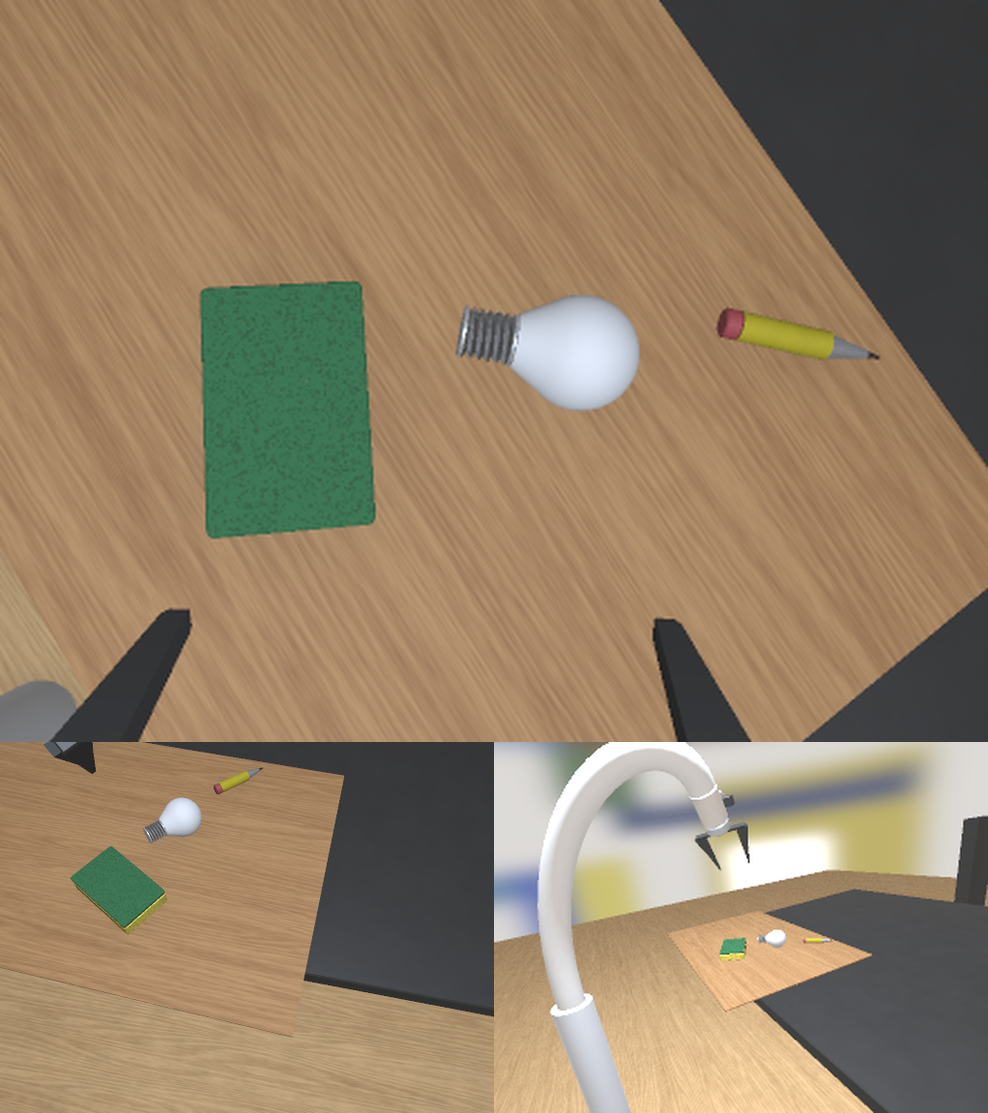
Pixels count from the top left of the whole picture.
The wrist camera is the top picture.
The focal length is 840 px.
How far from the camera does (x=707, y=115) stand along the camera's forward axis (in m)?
0.467

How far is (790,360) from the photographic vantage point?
450mm

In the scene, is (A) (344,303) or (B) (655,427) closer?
(A) (344,303)

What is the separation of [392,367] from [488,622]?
0.133m

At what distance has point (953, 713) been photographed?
43.4 centimetres

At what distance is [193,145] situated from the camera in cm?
42.4

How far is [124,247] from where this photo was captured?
0.411 metres

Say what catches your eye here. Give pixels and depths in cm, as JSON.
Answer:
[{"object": "sponge", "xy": [284, 410], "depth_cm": 38.3}, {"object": "bulb", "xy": [559, 349], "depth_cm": 38.0}, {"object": "marker", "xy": [788, 336], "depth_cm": 43.5}]

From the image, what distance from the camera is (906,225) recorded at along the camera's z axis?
47.6cm

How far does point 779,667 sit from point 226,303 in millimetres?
323

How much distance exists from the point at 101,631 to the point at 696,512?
11.38 inches

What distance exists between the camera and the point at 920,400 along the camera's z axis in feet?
1.499

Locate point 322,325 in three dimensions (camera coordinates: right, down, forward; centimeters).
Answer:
(-8.0, -2.1, 39.1)

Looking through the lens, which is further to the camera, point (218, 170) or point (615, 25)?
point (615, 25)

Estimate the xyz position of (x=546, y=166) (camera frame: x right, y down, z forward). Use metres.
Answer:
(0.028, -0.110, 0.449)

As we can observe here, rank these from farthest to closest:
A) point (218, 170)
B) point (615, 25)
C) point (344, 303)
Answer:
point (615, 25) → point (218, 170) → point (344, 303)

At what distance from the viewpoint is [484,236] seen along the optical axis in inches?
17.23

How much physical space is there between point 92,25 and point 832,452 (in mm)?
445
